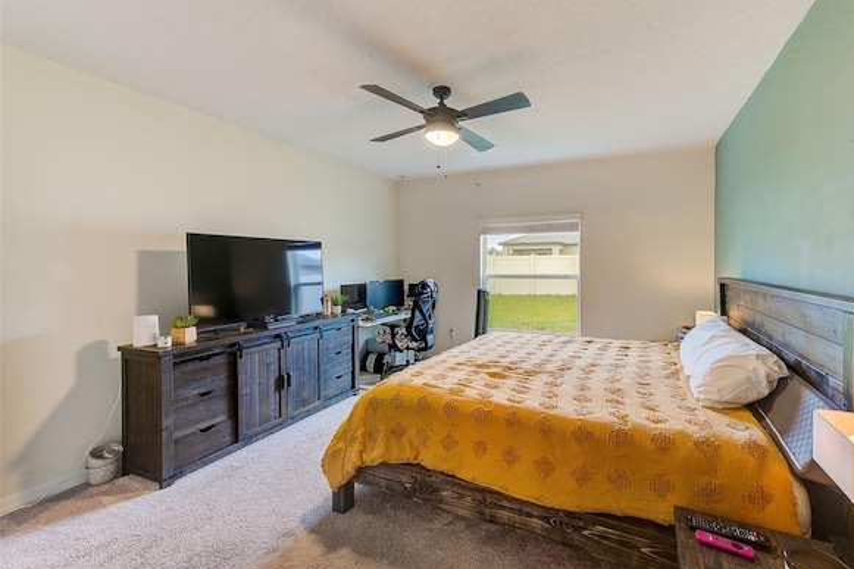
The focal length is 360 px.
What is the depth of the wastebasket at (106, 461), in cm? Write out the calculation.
Opposite edges: (103, 443), (103, 484)
Real size parallel to the image plane ≈ 27.0 cm
Size in the image = 484 − 443 = 41 px
Distance = focal length × real size ÷ size in the image = 360 × 27.0 ÷ 41 = 237.1 cm
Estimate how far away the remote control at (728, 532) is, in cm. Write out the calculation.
Opposite edges: (686, 517), (770, 543)
Real size parallel to the image plane ≈ 29.3 cm
Size in the image = √((770 − 686)² + (543 − 517)²) = 88 px
Distance = focal length × real size ÷ size in the image = 360 × 29.3 ÷ 88 = 119.9 cm
